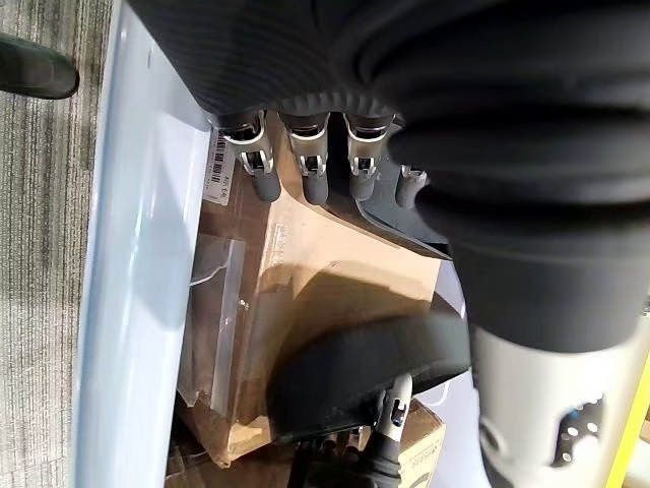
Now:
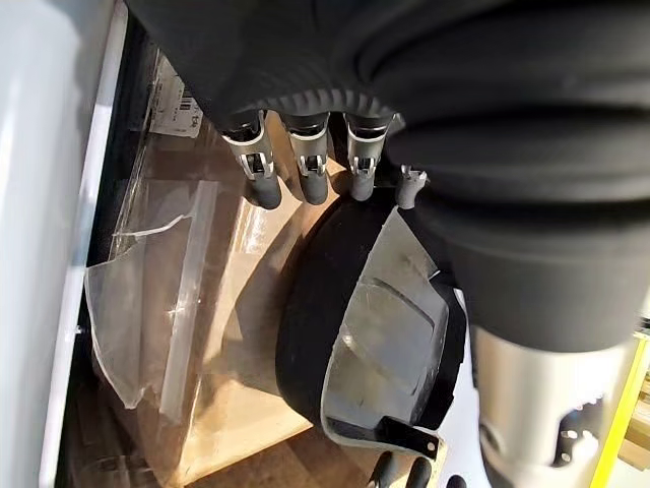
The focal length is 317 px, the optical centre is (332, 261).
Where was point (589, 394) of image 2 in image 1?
on the gripper
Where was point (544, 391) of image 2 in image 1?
on the gripper
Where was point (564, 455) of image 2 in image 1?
on the gripper
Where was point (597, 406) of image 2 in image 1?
on the gripper
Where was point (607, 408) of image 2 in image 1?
on the gripper
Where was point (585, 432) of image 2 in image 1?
on the gripper
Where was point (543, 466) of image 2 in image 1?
on the gripper
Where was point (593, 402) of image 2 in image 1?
on the gripper
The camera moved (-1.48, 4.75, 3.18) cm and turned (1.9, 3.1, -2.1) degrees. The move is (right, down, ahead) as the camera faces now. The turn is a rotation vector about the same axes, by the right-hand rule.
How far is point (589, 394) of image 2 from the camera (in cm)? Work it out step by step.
Match in image 1: it moves with the camera, so can't triangulate
Depth by eye ≈ 6.1 cm
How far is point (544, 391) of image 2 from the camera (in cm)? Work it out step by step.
Match in image 1: it moves with the camera, so can't triangulate
Depth by eye ≈ 6.2 cm
